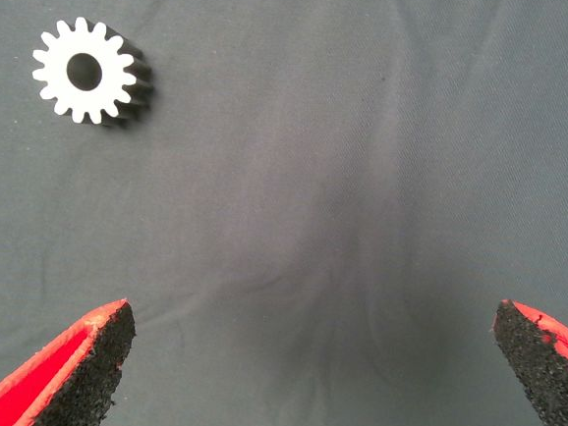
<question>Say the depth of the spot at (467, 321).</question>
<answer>The spot at (467, 321) has a depth from the camera of 21.1 cm.</answer>
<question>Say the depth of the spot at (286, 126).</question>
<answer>The spot at (286, 126) has a depth from the camera of 18.7 cm.</answer>
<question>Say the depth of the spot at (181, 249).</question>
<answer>The spot at (181, 249) has a depth from the camera of 19.6 cm.</answer>
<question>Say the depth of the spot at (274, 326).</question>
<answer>The spot at (274, 326) has a depth from the camera of 20.7 cm.</answer>
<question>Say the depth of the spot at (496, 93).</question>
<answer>The spot at (496, 93) has a depth from the camera of 18.9 cm.</answer>
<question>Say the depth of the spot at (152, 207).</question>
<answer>The spot at (152, 207) has a depth from the camera of 19.2 cm.</answer>
